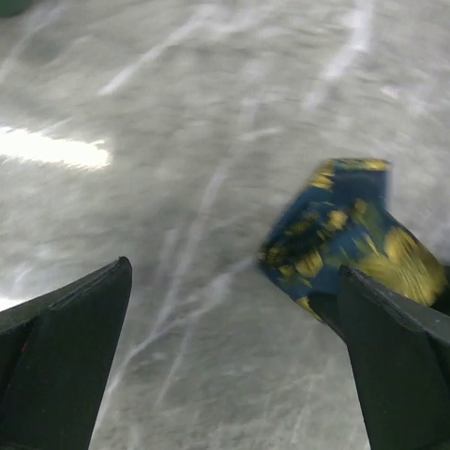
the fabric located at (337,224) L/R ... right
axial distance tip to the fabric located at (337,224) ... 0.043 m
